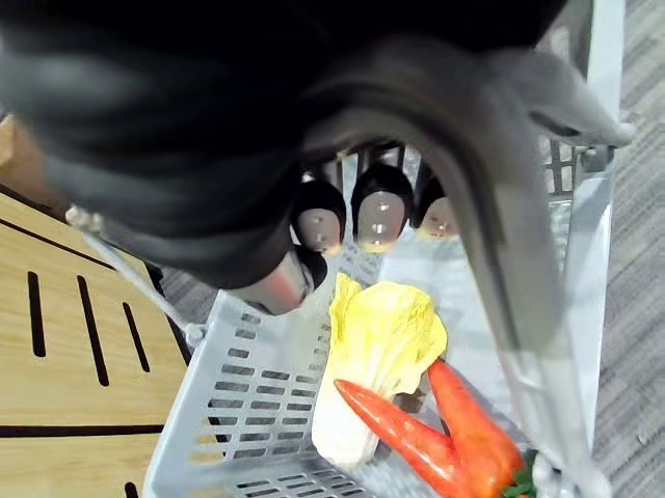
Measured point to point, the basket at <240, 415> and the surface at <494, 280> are 0.26 meters apart.
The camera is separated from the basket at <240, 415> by 0.26 meters.
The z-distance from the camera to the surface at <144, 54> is 0.04 meters.
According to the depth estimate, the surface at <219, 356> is 0.25 meters from the camera.
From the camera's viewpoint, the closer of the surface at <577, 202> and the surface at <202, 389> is the surface at <577, 202>.
